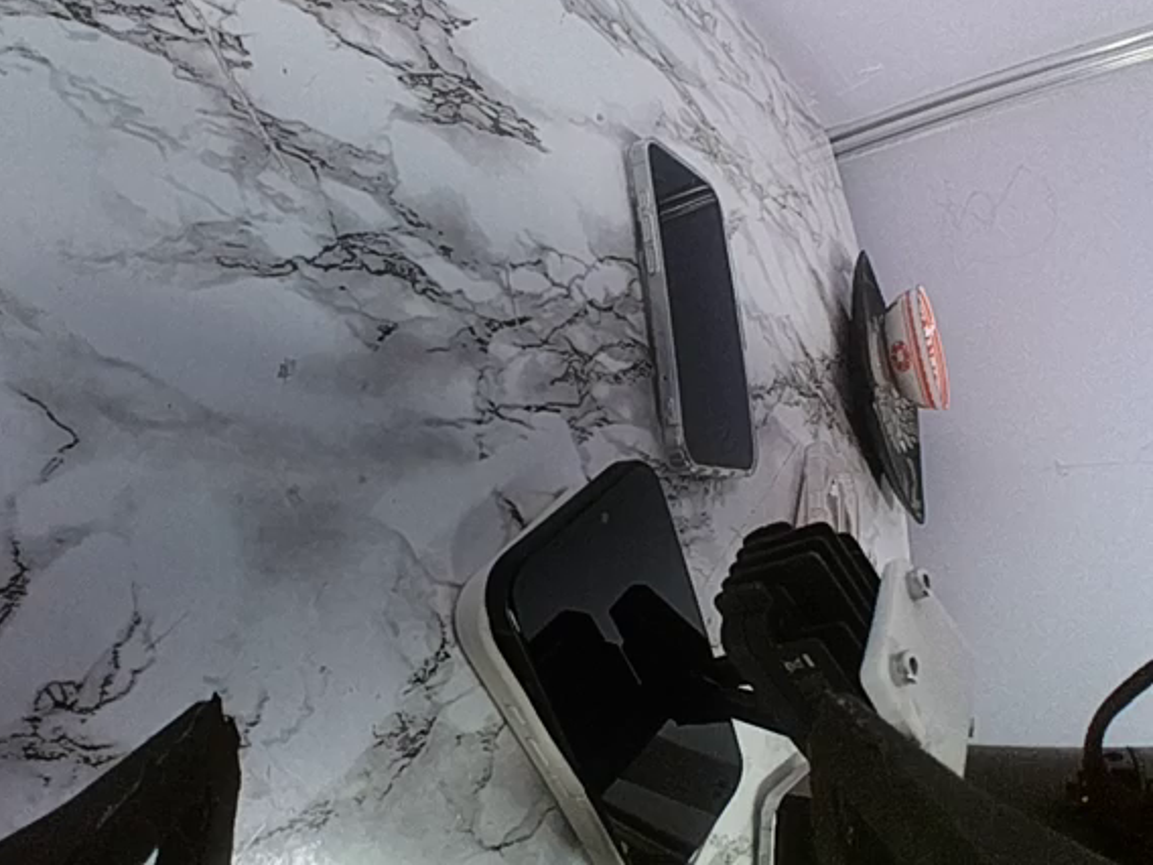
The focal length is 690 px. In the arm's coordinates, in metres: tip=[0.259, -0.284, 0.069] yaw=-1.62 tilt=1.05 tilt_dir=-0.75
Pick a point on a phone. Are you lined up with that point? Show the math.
Phone: at (695, 325)
Going straight down, the gripper lands at: (305, 698)
Offset right in the picture ≈ 0.167 m
Offset up in the picture ≈ 0.131 m
Picture right, in the arm's axes = (cos(yaw), sin(yaw)) = (cos(-1.62), sin(-1.62)) = (-0.049, -0.999)
Picture up, in the arm's axes = (-sin(yaw), cos(yaw)) = (0.999, -0.049)
Move = offset right × picture right + offset up × picture up = 0.167 × (-0.049, -0.999) + 0.131 × (0.999, -0.049) = (0.123, -0.173) m
Target = tip + move = (0.259, -0.284) + (0.123, -0.173) = (0.382, -0.457) m
Length of the move = √(0.123² + (-0.173)²) = 0.212 m
Lined up (within 0.02 m)? 0.212 ≥ 0.02, so no
